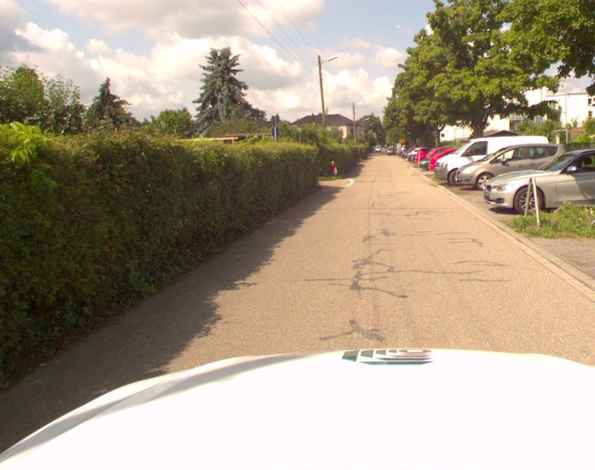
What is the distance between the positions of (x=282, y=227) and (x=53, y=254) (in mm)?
6685

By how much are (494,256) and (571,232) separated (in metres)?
2.46

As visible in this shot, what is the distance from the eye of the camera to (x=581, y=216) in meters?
9.44

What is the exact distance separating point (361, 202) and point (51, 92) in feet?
26.6

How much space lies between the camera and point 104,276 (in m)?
5.60

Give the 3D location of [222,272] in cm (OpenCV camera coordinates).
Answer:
(-88, 43, 721)

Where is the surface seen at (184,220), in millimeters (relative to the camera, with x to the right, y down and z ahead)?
(-1488, -227, 7868)

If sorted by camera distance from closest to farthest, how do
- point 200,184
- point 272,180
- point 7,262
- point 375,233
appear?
point 7,262, point 200,184, point 375,233, point 272,180

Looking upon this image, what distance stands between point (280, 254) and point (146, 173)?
2476mm

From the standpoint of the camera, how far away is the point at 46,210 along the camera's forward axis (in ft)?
14.8

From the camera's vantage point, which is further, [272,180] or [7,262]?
[272,180]

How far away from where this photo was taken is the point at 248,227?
10948mm

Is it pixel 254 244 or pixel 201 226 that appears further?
pixel 254 244

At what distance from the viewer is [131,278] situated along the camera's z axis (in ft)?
20.1

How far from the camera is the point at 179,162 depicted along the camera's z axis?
710 cm

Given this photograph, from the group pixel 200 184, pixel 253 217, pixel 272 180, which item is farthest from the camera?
pixel 272 180

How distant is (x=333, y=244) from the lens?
905 centimetres

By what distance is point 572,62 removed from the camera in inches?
439

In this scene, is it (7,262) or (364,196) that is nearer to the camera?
(7,262)

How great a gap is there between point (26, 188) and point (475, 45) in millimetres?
22166

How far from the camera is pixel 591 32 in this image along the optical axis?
9974mm

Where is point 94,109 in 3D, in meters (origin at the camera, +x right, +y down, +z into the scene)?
(-4.63, -2.94, 13.24)

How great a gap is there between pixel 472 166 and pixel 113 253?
1515 centimetres
